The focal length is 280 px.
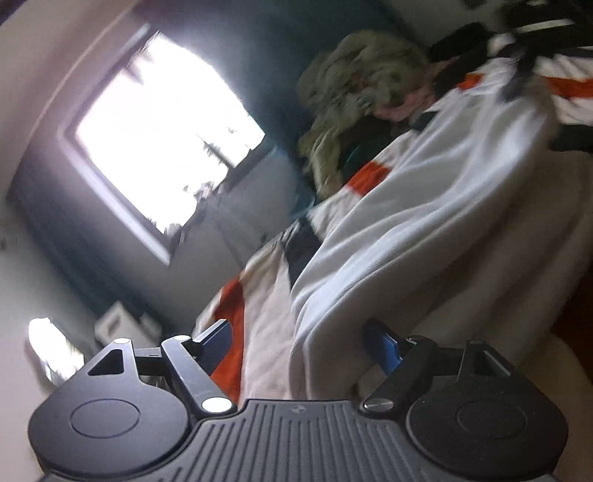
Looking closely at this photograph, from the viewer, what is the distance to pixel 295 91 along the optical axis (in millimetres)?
1439

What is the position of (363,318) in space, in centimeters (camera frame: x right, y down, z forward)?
(2.7, 3.2, 11.1)

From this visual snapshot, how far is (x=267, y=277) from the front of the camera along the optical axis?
53.9cm

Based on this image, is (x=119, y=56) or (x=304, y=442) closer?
(x=304, y=442)

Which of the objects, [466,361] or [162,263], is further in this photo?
[162,263]

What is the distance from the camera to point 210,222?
5.431 ft

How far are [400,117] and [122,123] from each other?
1.842m

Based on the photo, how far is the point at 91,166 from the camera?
1.533 meters

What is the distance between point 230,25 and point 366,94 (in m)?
1.014

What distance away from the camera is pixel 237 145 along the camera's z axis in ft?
5.561

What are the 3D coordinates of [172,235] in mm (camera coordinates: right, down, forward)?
(-879, -64, 1746)

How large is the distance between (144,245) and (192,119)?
0.925 meters

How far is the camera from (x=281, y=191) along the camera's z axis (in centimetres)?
164.8

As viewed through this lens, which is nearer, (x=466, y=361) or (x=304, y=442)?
(x=304, y=442)

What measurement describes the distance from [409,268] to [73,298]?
216.1 cm

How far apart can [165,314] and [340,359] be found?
200.2 centimetres

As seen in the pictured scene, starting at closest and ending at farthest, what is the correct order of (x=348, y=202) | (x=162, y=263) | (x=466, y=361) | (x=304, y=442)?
(x=304, y=442) → (x=466, y=361) → (x=348, y=202) → (x=162, y=263)

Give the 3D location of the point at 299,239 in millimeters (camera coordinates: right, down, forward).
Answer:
(1, -11, 564)

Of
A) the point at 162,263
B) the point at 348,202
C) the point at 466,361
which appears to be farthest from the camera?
the point at 162,263

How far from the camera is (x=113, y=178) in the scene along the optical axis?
1626 mm

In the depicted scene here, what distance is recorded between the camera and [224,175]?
1742 millimetres

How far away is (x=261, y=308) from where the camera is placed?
18.16 inches

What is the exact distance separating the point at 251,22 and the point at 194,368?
1901 mm
